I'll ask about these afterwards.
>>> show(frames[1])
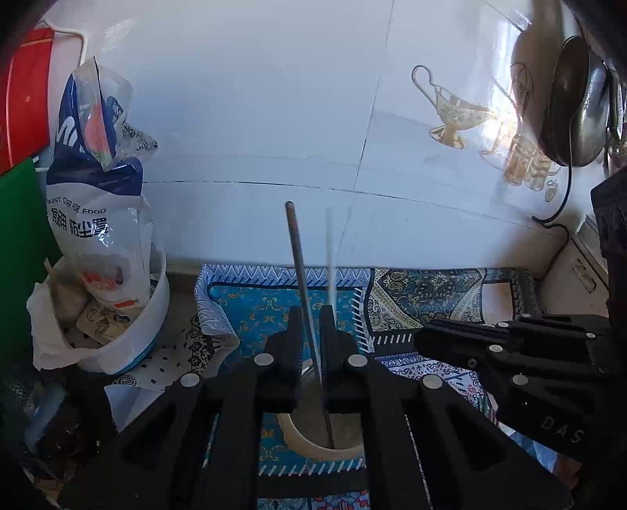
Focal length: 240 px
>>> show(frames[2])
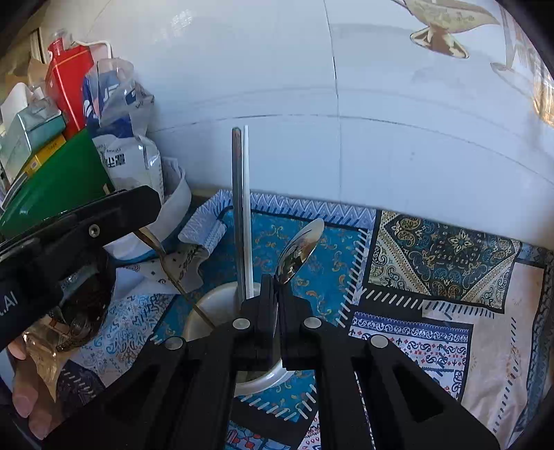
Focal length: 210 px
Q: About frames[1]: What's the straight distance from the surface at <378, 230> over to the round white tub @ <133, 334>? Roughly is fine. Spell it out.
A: twelve inches
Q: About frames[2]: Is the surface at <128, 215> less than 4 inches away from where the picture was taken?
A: yes
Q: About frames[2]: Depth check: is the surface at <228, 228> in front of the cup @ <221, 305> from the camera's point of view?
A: no
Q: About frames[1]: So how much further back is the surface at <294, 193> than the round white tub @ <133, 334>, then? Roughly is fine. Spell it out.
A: four inches
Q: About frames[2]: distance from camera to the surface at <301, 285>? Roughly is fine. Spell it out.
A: ten inches
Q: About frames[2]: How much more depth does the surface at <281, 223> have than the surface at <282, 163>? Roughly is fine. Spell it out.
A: two inches
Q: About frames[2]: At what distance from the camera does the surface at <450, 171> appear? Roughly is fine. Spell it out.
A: six inches
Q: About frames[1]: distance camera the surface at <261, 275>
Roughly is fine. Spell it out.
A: twelve inches
